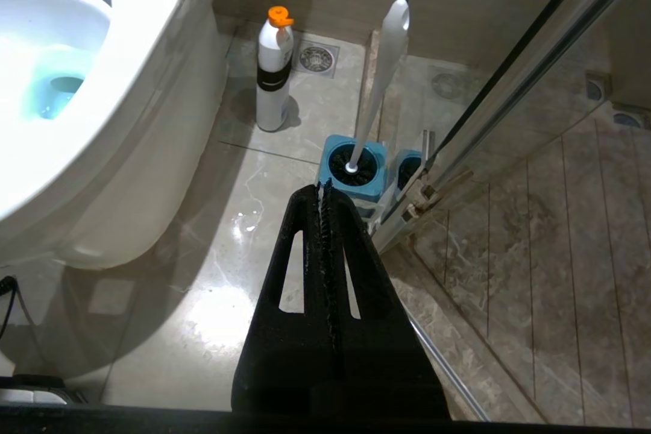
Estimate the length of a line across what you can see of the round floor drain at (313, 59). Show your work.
True size ≈ 8.1 cm
Edge pixels: (299, 59), (333, 59)
Size in the image = 333 − 299 = 34 px
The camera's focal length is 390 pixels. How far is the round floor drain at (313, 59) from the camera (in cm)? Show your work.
Distance = focal length × true size ÷ size in the image = 390 × 8.1 ÷ 34 = 92.9 cm
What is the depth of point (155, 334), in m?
0.668
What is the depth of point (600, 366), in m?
0.677
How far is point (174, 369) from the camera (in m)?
0.648
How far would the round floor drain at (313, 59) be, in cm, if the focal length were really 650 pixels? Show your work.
Distance = focal length × true size ÷ size in the image = 650 × 8.1 ÷ 34 = 154.9 cm
